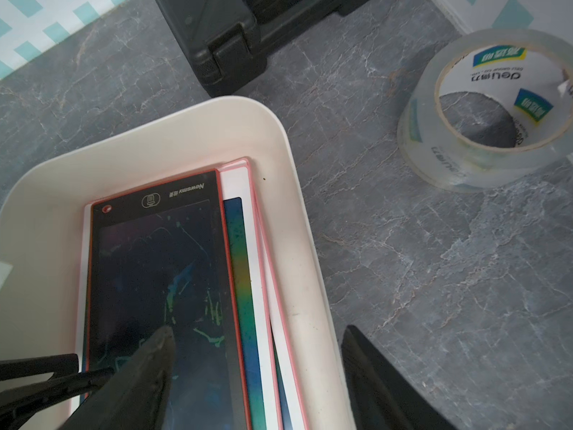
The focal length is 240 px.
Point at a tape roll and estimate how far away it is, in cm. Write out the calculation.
Position in the image: (523, 67)
Endpoints: (462, 37), (528, 172)
Size in the image = sqrt((528 - 462)^2 + (172 - 37)^2) = 150 px
Actual size ≈ 10.5 cm
Distance from the camera = focal length * actual size / size in the image = 240 * 10.5 / 150 = 16.8 cm
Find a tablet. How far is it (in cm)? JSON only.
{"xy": [158, 267], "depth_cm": 22.6}
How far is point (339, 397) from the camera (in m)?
0.17
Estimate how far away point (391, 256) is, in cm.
20.0
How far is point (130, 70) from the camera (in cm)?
32.6
